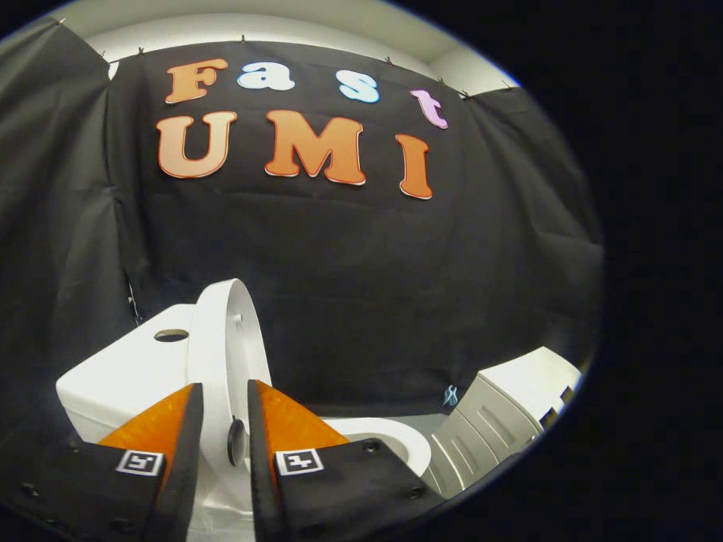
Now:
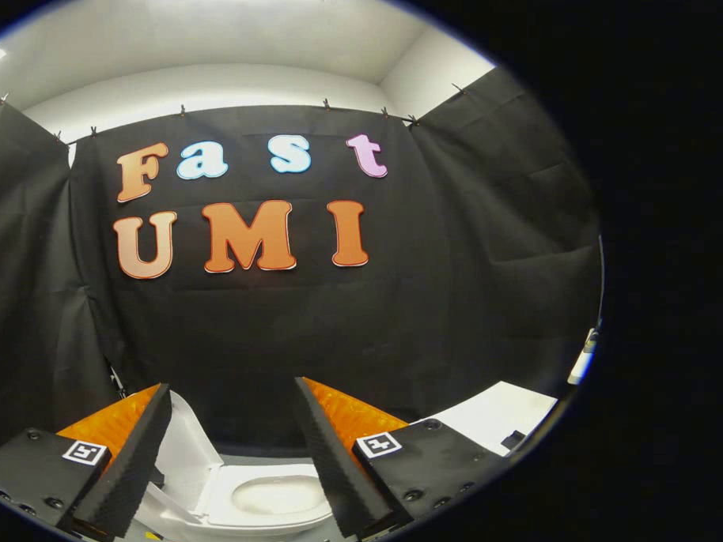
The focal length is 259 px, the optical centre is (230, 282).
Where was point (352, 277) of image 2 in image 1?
[416, 210]
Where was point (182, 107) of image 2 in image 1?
[242, 37]
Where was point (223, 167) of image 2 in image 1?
[289, 83]
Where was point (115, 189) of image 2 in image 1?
[162, 94]
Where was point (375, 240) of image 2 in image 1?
[437, 180]
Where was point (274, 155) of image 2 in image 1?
[342, 83]
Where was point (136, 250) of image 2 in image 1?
[182, 148]
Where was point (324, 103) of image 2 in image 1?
[386, 59]
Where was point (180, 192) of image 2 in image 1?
[240, 99]
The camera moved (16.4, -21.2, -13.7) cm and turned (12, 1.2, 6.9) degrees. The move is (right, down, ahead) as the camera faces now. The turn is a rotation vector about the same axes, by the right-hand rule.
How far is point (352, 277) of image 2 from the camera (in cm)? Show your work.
In image 1: (416, 210)
Lens distortion: too large to triangulate
Depth by eye ≈ 97.8 cm
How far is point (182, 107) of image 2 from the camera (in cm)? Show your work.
In image 1: (242, 37)
Lens distortion: too large to triangulate
Depth by eye ≈ 124.5 cm
